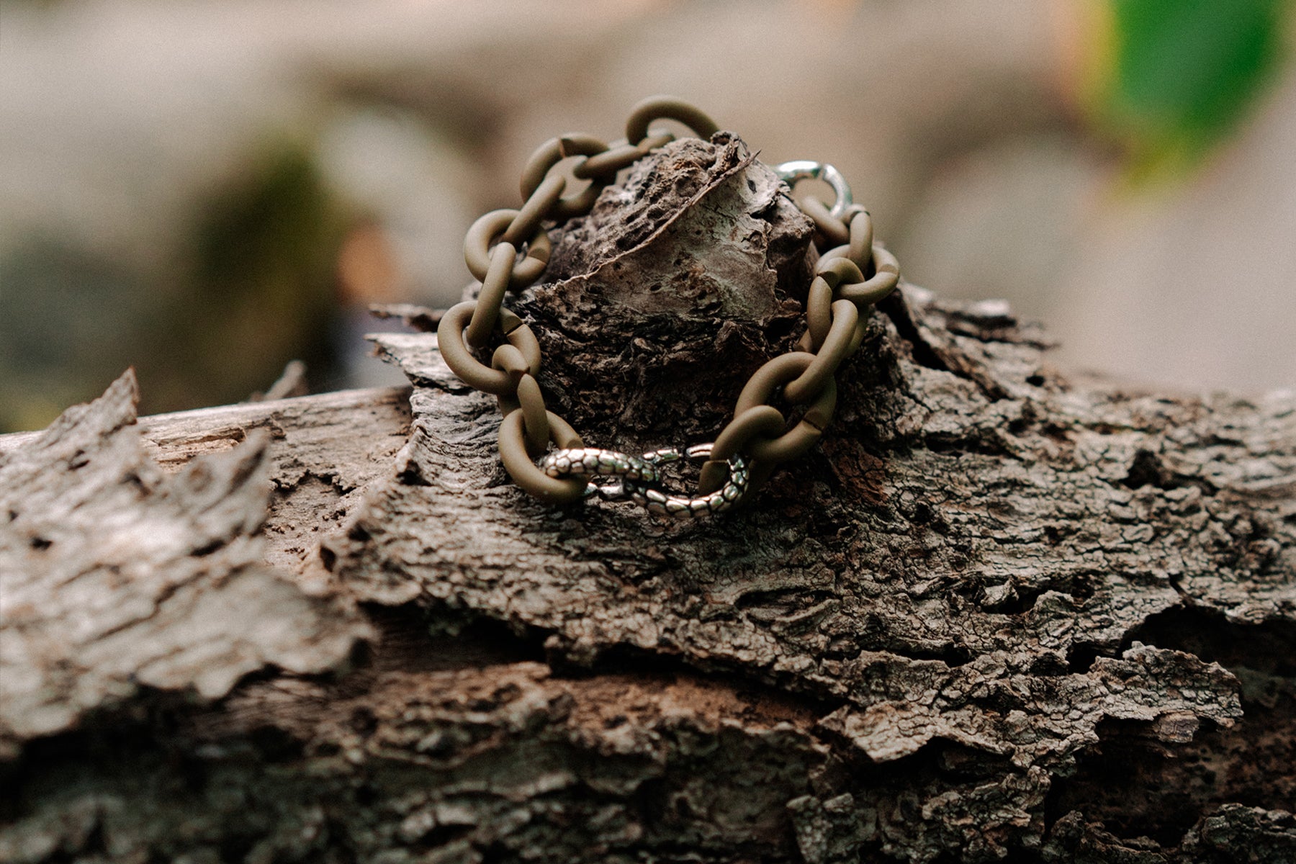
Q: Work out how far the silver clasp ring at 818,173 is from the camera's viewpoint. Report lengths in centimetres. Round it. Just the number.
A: 17
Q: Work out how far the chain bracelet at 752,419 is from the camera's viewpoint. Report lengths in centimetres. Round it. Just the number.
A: 13
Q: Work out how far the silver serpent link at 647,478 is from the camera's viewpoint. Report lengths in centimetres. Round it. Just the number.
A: 14
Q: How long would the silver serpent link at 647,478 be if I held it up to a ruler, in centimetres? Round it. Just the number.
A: 3
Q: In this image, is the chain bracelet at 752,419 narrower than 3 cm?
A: no
